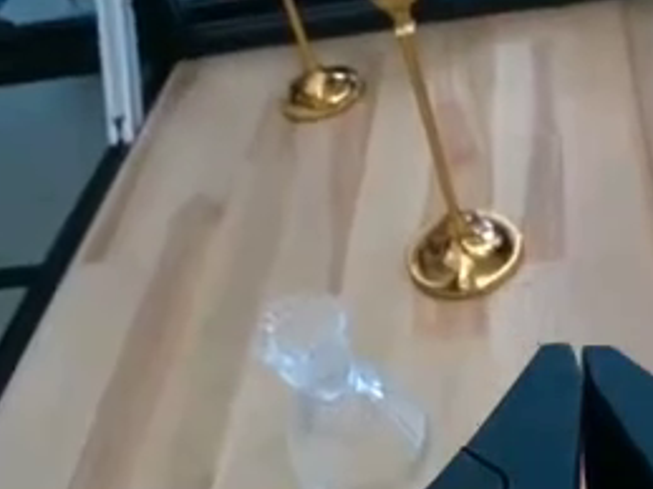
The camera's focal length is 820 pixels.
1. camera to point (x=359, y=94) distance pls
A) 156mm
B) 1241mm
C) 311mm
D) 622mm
D
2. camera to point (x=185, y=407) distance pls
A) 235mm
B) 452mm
B
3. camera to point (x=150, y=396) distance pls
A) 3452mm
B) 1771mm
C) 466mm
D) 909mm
C
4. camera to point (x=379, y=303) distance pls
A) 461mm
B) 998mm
A
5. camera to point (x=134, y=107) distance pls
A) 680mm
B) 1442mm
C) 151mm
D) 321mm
A
